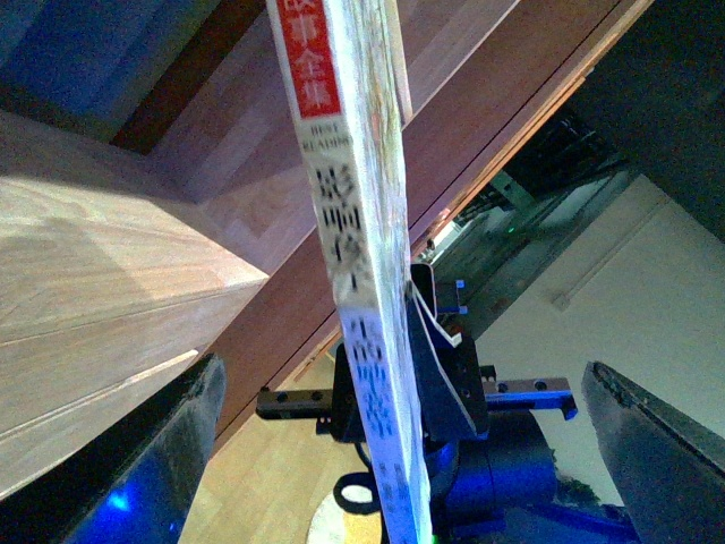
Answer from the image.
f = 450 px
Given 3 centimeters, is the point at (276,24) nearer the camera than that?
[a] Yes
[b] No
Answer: [b]
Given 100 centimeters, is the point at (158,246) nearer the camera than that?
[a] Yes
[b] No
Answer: [a]
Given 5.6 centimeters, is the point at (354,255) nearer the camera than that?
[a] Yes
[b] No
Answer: [b]
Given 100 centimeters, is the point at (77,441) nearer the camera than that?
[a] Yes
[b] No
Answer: [a]
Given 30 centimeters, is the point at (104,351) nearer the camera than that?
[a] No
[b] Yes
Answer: [a]
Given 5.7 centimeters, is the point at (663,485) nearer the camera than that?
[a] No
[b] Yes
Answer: [a]
